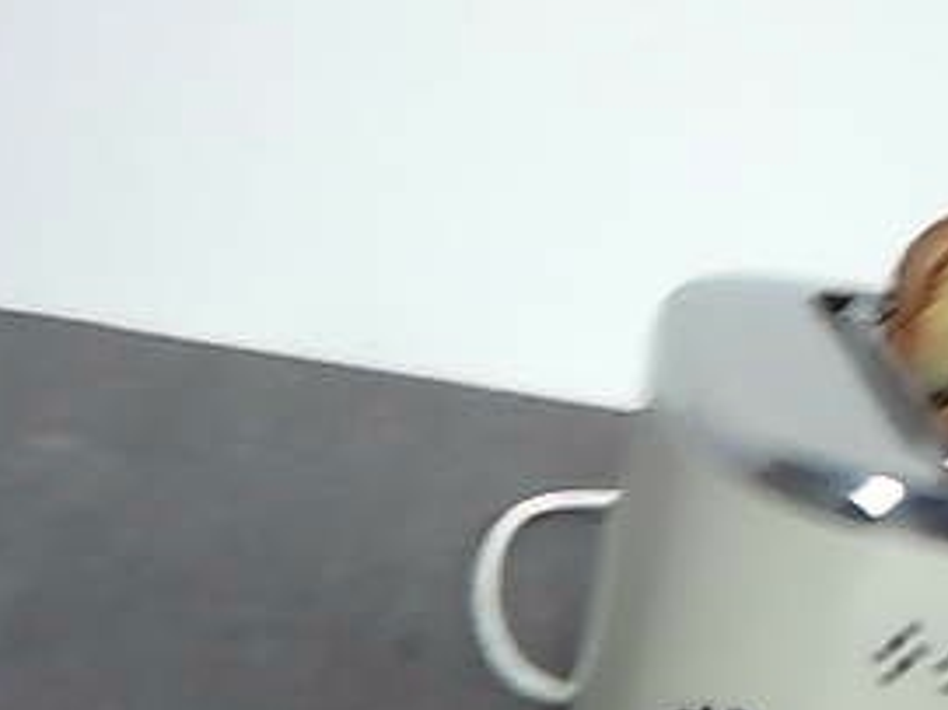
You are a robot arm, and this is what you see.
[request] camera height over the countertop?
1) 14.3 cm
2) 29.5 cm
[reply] 2
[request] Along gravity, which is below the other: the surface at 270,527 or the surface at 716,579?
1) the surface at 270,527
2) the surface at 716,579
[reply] 1
